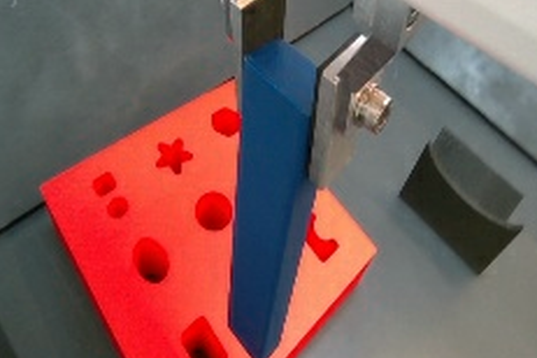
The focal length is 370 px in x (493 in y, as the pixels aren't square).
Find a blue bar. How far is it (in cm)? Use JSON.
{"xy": [275, 191], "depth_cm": 14.9}
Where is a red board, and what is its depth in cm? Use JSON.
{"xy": [145, 219], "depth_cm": 33.3}
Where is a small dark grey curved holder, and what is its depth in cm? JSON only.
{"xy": [452, 189], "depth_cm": 41.9}
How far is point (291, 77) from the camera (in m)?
0.130
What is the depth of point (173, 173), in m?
0.394
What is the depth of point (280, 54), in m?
0.138
